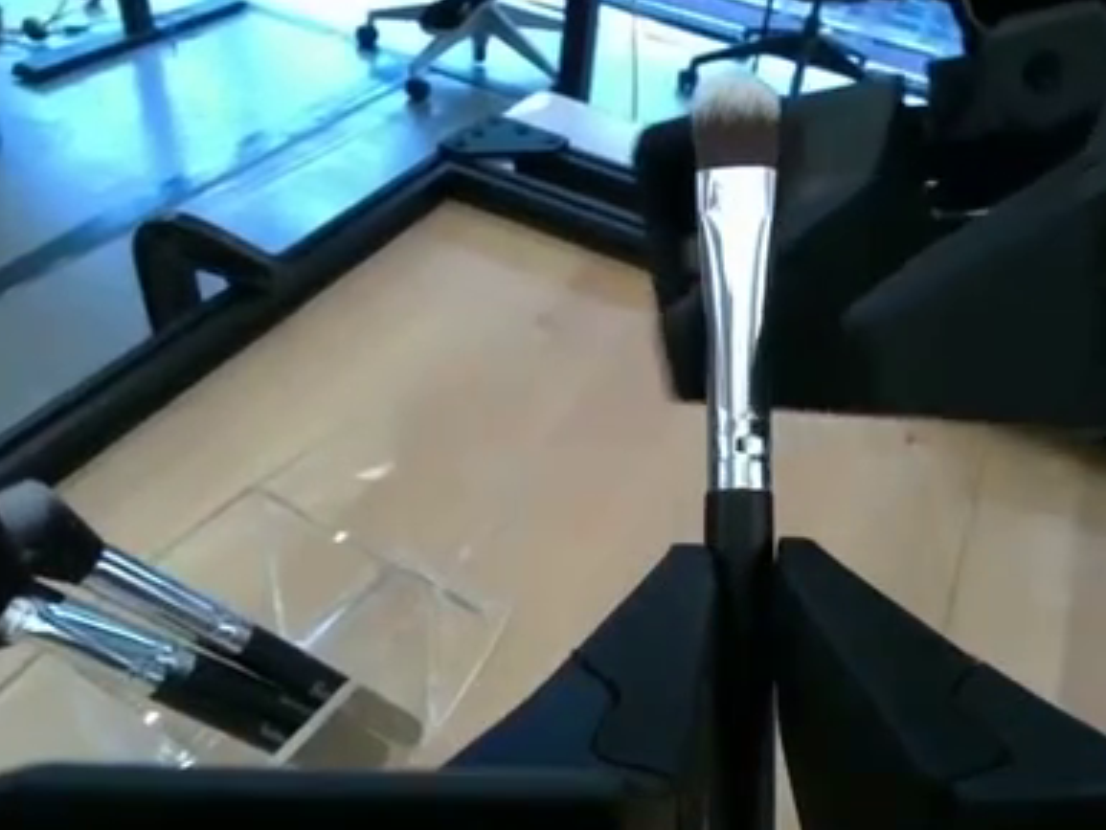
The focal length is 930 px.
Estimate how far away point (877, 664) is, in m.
0.073
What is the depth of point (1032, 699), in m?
0.067
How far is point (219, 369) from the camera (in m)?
0.418
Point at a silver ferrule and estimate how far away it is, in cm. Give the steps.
Pixel: (731, 188)
Endpoints: (736, 168), (736, 486)
Span in the image = 486 - 168 = 318 px
Physical span ≈ 4.1 cm
Distance from the camera = focal length × physical span / span in the image = 930 × 4.1 / 318 = 12.0 cm
